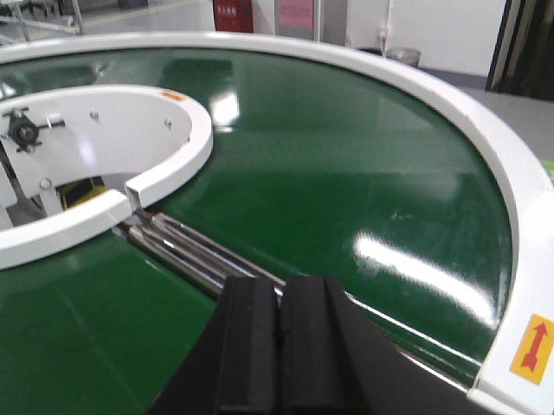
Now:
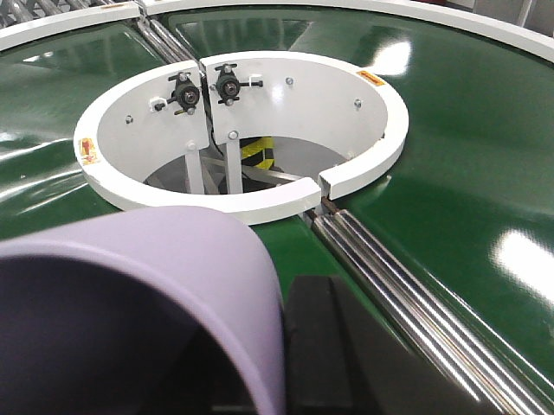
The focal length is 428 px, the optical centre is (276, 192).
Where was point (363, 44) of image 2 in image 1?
[169, 75]
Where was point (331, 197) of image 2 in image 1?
[143, 204]
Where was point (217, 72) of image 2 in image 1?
[6, 119]
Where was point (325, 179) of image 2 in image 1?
[131, 188]
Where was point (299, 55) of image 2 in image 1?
[97, 88]
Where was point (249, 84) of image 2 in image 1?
[49, 125]
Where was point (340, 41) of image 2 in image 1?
[143, 73]
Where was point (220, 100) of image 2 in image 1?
[18, 149]
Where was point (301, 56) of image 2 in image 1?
[99, 88]
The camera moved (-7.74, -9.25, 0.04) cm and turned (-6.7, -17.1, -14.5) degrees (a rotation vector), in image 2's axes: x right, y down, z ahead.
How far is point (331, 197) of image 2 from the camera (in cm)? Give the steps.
Same point in image 1: (143, 204)
Lens distortion: small
Without the rotation = (143, 204) rotated by (6.7, 17.1, 14.5) degrees = (281, 138)
Parallax in y = 138 − 197 = -59 px
Pixels from centre = 138 − 192 = -54 px
Depth = (focal length × move down − pixels from centre × move ahead) / parallax = (428 × (-9.25) − (-54) × 0.04) / (-59) = (-3959 − (-2.16)) / (-59) = -3956.84 / (-59) = 67.1 cm
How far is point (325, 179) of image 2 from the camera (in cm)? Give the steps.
Same point in image 1: (131, 188)
Lens distortion: small
Without the rotation = (131, 188) rotated by (6.7, 17.1, 14.5) degrees = (273, 120)
Parallax in y = 120 − 179 = -59 px
Pixels from centre = 120 − 192 = -72 px
Depth = (focal length × move down − pixels from centre × move ahead) / parallax = (428 × (-9.25) − (-72) × 0.04) / (-59) = (-3959 − (-2.88)) / (-59) = -3956.12 / (-59) = 67.1 cm
